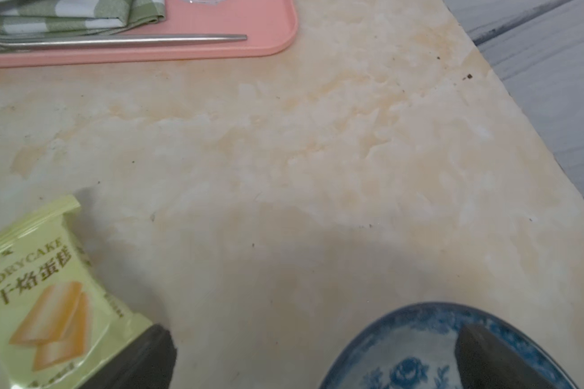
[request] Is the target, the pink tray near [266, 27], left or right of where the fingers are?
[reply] Left.
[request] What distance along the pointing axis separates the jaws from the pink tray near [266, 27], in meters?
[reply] ~0.199 meters.
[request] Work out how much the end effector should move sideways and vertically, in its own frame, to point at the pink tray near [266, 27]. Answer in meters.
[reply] 0.049 meters left / 0.064 meters up.
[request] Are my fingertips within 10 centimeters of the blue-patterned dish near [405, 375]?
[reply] Yes.
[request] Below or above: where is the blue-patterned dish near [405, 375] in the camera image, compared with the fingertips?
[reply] Below.
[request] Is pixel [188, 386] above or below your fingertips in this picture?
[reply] Below.
